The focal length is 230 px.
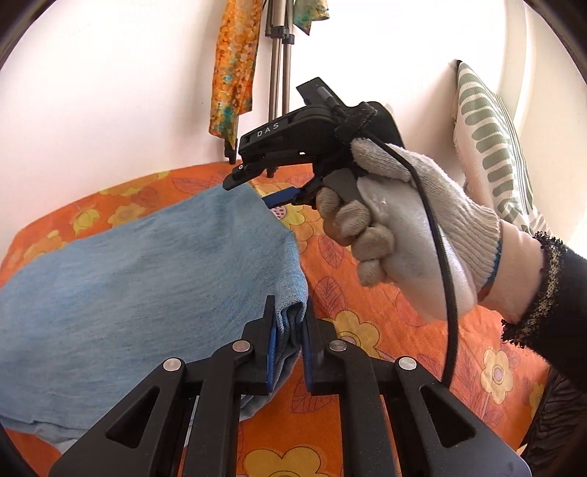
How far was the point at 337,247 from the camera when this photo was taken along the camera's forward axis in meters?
0.27

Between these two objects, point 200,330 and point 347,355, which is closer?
point 347,355

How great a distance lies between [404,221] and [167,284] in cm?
20.2

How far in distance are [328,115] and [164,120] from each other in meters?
0.32

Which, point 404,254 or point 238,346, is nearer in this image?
point 238,346

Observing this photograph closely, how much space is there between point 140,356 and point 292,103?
0.46 metres

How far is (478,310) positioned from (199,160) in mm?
529

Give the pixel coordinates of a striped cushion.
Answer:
[488,143]

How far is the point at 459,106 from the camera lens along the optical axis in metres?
0.45

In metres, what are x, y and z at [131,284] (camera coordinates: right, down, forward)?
(-0.154, 0.039, 0.180)

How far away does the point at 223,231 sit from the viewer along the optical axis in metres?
0.23

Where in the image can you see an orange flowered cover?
(367, 286)

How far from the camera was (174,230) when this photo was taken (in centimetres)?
23.0

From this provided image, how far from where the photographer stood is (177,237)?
0.23 metres

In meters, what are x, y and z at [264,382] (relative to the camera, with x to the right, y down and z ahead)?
(-0.008, 0.045, 0.063)

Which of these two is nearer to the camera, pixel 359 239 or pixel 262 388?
pixel 262 388

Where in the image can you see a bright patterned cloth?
(231, 73)

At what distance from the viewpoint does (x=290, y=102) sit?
0.38 m

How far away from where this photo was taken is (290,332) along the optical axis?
0.10 m

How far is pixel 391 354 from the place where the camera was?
175 millimetres
